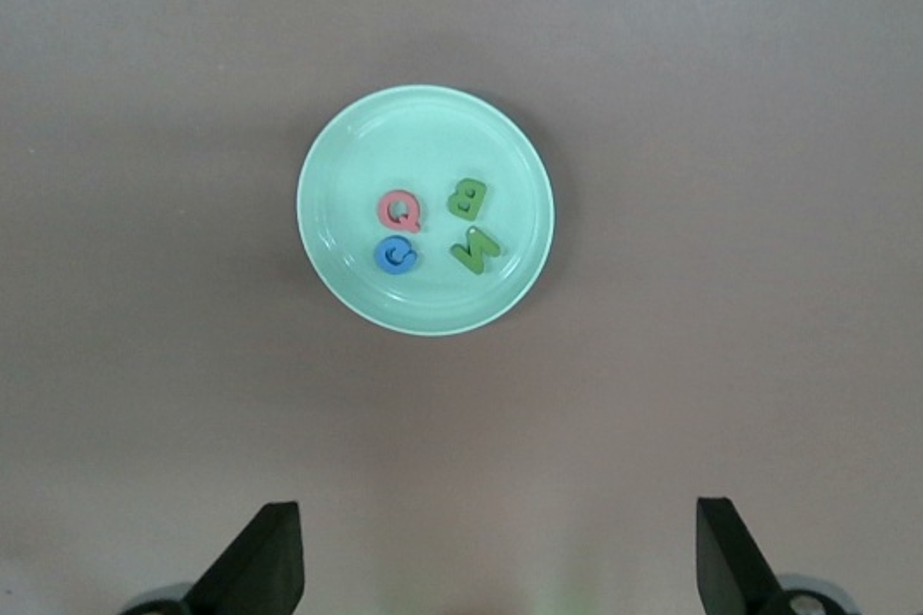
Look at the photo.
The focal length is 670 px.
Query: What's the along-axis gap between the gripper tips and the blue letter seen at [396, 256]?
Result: Approx. 15.2 in.
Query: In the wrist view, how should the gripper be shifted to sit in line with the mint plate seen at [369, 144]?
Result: 4.8 in to the left; 4.5 in up.
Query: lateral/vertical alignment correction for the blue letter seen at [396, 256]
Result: 4.1 in to the left; 0.9 in up.
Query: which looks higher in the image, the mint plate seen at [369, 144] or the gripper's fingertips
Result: The mint plate seen at [369, 144].
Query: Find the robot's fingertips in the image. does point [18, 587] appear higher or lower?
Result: Lower.
